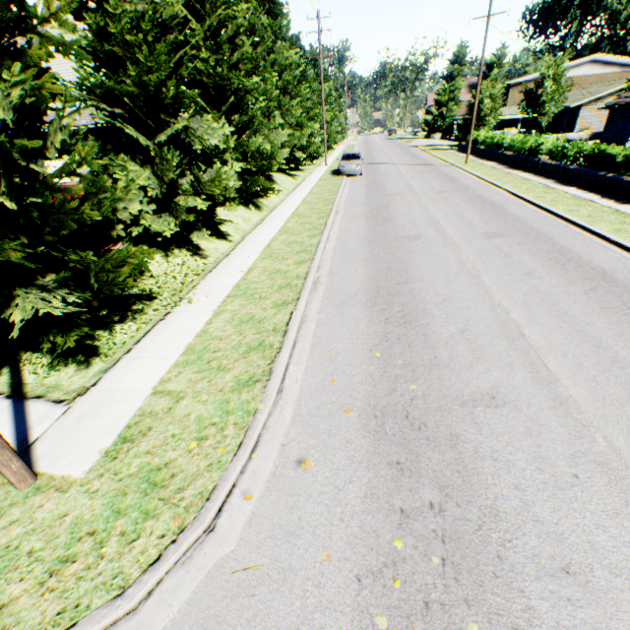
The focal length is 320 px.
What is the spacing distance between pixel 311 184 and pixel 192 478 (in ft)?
73.0

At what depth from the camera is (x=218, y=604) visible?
286 centimetres

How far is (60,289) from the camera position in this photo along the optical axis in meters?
5.16

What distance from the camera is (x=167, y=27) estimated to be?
27.6ft

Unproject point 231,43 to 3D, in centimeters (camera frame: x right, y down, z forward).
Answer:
(-339, -1106, 1284)

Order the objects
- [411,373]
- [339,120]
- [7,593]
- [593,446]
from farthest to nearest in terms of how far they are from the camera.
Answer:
[339,120] > [411,373] > [593,446] > [7,593]

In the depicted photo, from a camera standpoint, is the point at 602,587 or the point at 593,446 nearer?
the point at 602,587

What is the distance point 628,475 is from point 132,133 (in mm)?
11357

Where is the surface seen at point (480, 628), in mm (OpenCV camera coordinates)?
(1370, 2589, 2602)

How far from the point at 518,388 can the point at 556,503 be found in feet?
5.84

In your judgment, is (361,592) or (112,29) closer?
(361,592)

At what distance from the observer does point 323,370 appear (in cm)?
554

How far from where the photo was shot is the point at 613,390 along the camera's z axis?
4.66 metres

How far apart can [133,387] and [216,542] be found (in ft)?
10.3

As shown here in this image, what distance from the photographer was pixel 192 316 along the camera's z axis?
7.36 meters

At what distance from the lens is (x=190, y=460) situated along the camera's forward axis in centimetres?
407

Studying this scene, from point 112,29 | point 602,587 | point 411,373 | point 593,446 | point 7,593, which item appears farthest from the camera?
point 112,29

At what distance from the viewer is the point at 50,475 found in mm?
4035

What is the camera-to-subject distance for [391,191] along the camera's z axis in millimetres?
18891

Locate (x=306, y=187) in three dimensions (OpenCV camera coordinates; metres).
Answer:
(-0.58, -8.87, 21.92)

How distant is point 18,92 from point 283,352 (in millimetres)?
5458

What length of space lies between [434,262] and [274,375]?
6.27 metres

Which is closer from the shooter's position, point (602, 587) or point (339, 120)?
point (602, 587)
